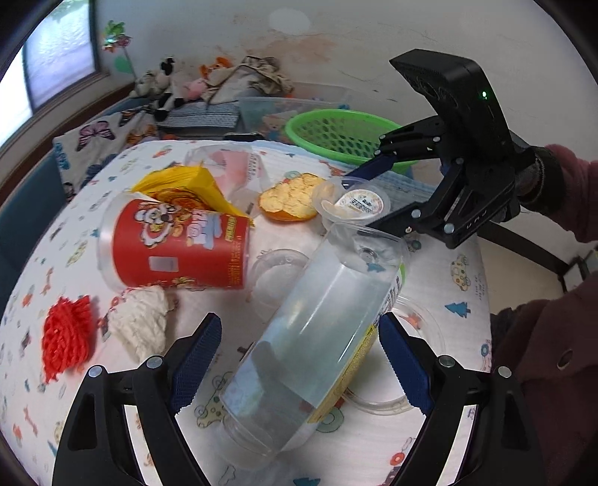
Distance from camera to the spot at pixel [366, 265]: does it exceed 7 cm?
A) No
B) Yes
B)
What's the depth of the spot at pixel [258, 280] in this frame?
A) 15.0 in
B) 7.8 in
B)
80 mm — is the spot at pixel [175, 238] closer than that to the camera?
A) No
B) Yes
A)
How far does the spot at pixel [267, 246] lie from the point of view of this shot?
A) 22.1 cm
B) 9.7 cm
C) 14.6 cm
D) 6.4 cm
A)
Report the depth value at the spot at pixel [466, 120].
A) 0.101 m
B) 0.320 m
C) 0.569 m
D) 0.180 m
A)
